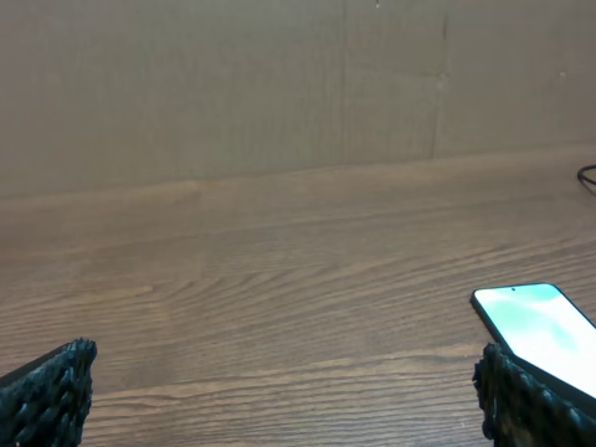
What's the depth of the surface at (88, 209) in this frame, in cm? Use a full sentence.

Seen from the camera, the surface at (88, 209) lies at a depth of 53.7 cm.

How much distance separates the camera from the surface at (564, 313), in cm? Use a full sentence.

The surface at (564, 313) is at a depth of 32.3 cm.

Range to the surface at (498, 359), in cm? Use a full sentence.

In this image, the depth of the surface at (498, 359) is roughly 9.4 cm.

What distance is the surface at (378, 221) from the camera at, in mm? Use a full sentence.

Measured from the camera, the surface at (378, 221) is 476 mm away.

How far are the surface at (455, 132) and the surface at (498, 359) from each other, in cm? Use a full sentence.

The distance from the surface at (455, 132) to the surface at (498, 359) is 60.4 cm.

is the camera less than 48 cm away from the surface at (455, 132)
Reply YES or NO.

NO

